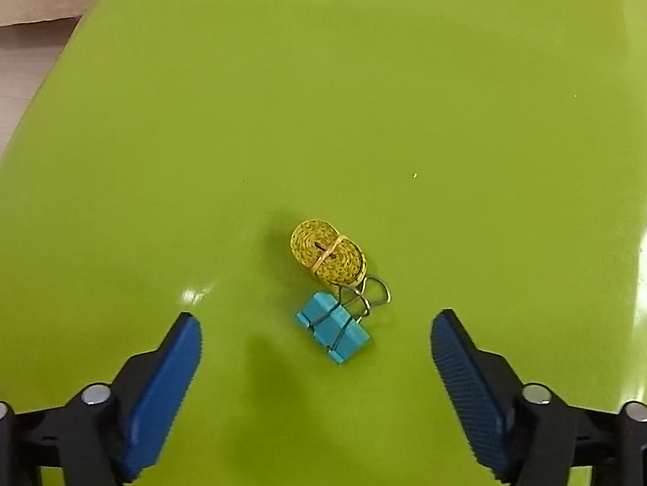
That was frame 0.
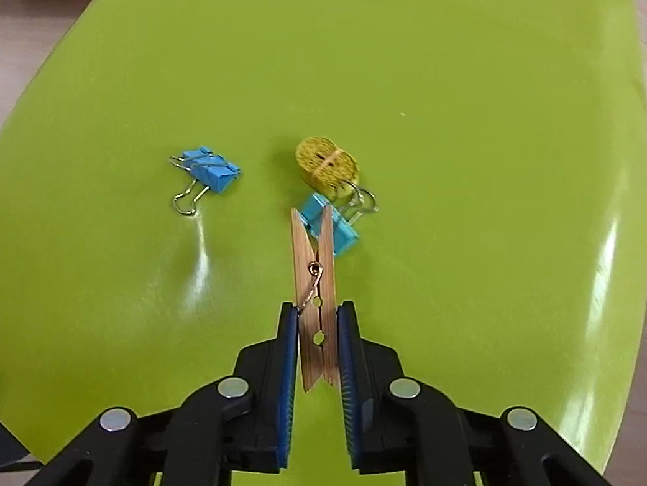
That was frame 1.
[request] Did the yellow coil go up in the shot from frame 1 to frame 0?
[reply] no
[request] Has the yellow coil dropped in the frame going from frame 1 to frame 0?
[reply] yes
